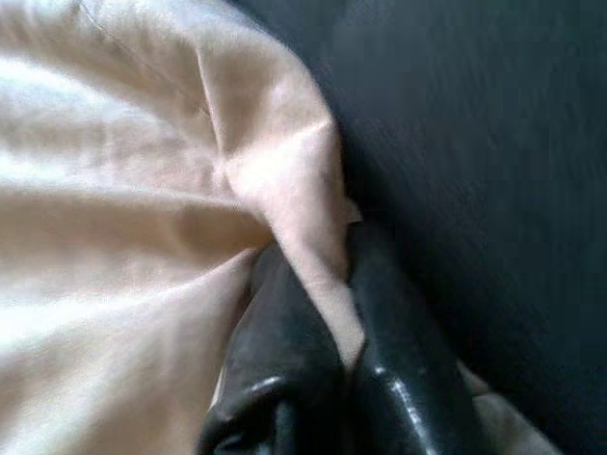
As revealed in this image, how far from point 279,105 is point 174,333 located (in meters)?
0.05

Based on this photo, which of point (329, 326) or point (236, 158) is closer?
point (329, 326)

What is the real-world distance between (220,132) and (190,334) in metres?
0.05

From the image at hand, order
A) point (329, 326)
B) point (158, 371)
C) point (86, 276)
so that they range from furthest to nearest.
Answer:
point (86, 276) > point (158, 371) > point (329, 326)

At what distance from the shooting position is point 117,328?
8.5 centimetres

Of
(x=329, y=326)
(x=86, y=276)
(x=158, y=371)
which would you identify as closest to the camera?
(x=329, y=326)

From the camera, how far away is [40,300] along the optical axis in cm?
9.6

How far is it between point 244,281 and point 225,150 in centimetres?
3.2

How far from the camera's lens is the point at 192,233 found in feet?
0.30

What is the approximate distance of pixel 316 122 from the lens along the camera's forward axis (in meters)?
0.08

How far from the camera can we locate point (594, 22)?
0.268 feet

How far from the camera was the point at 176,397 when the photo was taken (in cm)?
7.5

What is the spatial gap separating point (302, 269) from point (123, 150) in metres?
0.07

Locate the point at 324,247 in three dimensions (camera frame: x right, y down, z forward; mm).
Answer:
(3, 3, 62)

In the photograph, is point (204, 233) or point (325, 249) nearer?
point (325, 249)

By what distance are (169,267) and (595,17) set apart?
4.31 inches

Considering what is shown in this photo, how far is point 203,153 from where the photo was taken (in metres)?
0.10

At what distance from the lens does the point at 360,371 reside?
0.05 meters

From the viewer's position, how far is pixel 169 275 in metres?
0.09

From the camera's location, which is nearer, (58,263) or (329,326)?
(329,326)

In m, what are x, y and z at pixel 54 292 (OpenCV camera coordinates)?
(-0.063, 0.016, 0.096)

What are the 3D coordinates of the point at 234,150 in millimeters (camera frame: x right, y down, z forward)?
(-17, -18, 92)

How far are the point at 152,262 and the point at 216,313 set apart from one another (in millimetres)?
24
